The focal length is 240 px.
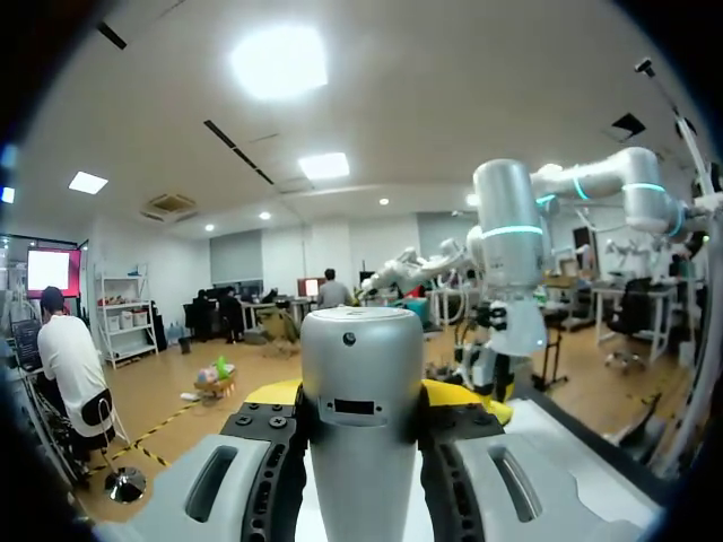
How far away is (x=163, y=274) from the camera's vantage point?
3.64 meters

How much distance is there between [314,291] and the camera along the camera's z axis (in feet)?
15.12

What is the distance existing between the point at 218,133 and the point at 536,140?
11.775ft

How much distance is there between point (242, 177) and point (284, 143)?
3.206 ft

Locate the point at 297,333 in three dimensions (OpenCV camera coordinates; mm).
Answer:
(-1057, 820, 3461)

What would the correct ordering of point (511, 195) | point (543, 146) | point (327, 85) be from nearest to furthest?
point (511, 195), point (327, 85), point (543, 146)

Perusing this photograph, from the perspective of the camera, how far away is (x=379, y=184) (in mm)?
3661

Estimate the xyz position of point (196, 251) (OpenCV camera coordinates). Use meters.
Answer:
(-4.143, -0.687, 4.686)

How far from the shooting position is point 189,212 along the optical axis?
3372 mm

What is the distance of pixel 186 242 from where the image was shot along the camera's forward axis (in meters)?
4.39

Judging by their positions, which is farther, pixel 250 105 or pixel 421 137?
pixel 421 137

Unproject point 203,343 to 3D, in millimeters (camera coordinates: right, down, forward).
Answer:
(-3347, 1316, 3946)

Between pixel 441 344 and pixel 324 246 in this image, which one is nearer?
pixel 441 344

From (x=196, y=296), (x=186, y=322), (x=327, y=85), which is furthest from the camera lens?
(x=196, y=296)

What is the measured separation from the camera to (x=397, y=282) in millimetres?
1535

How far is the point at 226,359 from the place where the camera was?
3085 mm

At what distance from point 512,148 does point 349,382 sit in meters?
3.45

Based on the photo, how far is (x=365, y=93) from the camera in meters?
1.59

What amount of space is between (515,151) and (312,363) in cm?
354.8

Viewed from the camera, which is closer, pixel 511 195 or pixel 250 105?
pixel 511 195

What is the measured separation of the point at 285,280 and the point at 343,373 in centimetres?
512.0

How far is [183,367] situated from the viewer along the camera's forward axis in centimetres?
254.6

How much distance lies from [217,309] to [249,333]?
1.21m
